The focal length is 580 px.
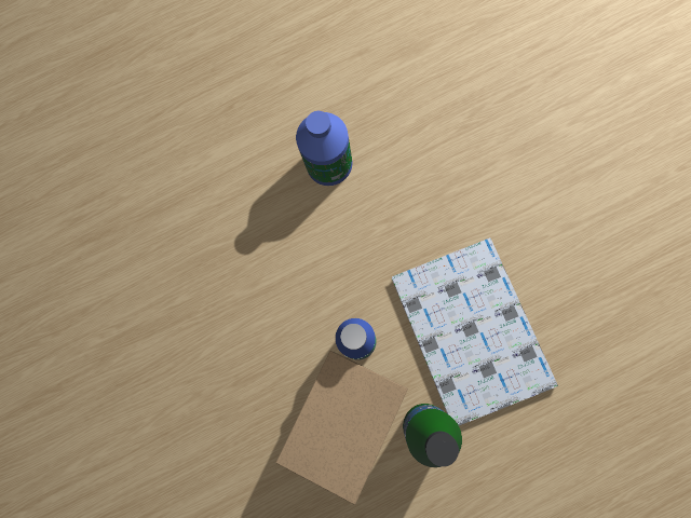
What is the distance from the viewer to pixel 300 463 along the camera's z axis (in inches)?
27.35

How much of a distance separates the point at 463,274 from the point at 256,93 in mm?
409

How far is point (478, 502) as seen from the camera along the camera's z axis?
73.8 cm

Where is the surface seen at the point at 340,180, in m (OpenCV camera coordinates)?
(-0.007, -0.112, 0.826)

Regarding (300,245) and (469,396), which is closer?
(469,396)

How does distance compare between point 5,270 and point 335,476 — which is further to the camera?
point 5,270

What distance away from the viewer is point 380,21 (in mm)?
878

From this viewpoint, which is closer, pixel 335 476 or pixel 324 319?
pixel 335 476

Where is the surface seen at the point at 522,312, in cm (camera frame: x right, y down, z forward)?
(23.4, 7.1, 76.6)

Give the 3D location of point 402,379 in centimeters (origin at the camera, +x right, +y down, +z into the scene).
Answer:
(7.6, 16.1, 77.4)

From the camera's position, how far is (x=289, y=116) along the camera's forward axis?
85.9 centimetres

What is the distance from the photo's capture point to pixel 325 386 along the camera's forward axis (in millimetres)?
710

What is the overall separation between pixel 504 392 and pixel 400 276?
20.2cm

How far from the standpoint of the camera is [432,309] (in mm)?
775

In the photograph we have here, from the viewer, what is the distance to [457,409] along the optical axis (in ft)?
2.454

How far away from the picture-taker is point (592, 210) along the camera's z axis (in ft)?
2.624

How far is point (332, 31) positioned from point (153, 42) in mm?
278

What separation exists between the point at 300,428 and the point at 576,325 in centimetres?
38.8

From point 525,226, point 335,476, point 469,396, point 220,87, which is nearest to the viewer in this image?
point 335,476

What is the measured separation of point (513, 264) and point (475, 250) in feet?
0.188

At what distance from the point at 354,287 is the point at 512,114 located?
1.112 ft

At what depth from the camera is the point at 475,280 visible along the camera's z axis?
779 mm

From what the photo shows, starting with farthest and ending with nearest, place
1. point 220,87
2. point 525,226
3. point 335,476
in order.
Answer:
point 220,87, point 525,226, point 335,476
